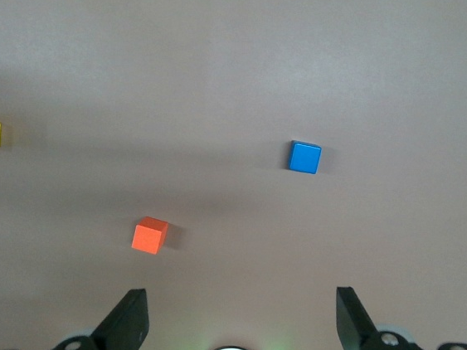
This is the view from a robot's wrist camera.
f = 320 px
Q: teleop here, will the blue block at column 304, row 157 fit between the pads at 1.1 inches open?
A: No.
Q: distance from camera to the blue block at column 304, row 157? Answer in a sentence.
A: The depth of the blue block at column 304, row 157 is 58.1 centimeters.
